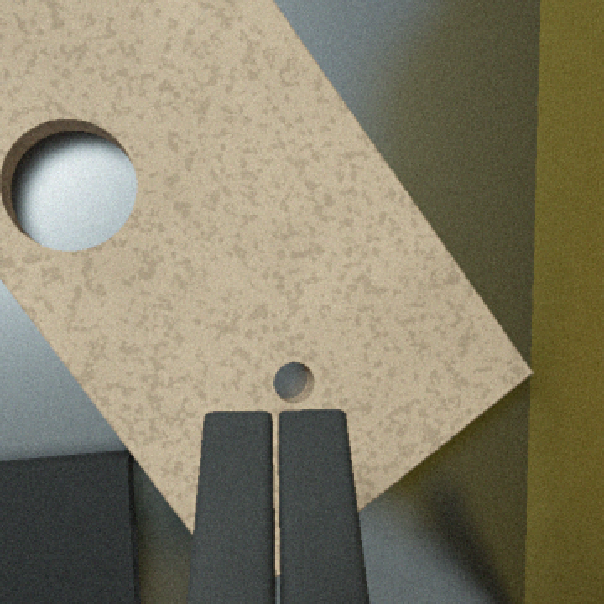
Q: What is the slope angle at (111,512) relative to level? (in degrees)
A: 0
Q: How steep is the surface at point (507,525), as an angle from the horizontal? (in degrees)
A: 0
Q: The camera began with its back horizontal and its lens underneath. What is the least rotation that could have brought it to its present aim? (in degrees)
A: 10
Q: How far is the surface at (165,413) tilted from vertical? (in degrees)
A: 90
